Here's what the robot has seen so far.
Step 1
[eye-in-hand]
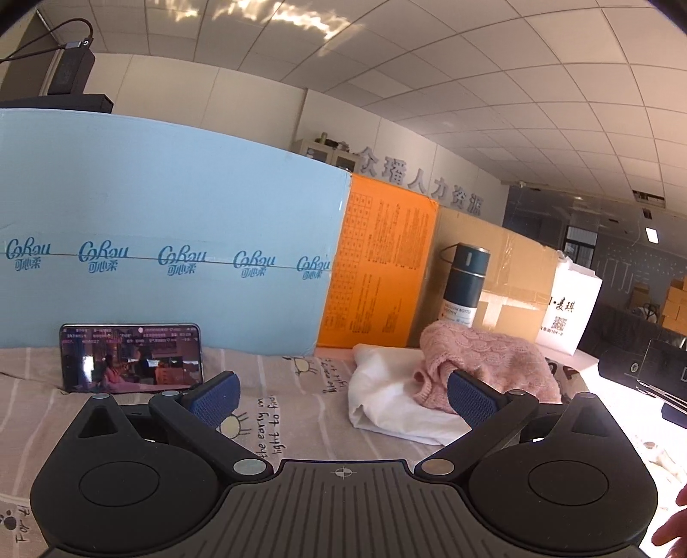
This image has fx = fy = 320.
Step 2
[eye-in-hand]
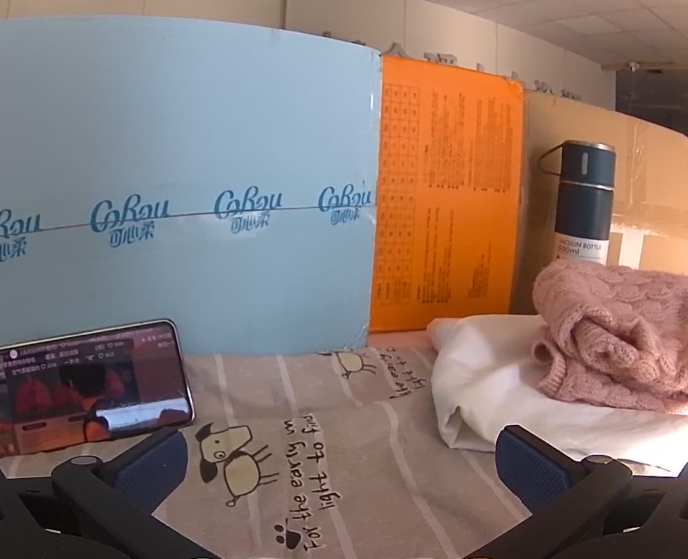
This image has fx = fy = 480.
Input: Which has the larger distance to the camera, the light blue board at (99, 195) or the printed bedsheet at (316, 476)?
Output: The light blue board
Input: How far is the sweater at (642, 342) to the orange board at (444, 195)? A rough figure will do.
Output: Approx. 28 cm
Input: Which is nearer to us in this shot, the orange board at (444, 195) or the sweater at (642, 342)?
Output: The sweater
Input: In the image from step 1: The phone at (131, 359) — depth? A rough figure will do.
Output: Approx. 28 cm
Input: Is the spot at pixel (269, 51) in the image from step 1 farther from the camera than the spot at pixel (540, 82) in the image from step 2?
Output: Nope
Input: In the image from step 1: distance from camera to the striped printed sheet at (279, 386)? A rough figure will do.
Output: Approx. 36 cm
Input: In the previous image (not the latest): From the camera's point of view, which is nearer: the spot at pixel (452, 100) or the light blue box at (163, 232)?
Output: The light blue box at (163, 232)
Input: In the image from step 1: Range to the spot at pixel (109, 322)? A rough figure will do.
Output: Approx. 27 cm
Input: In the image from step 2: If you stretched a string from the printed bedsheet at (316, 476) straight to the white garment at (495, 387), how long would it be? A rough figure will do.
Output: Approx. 13 cm
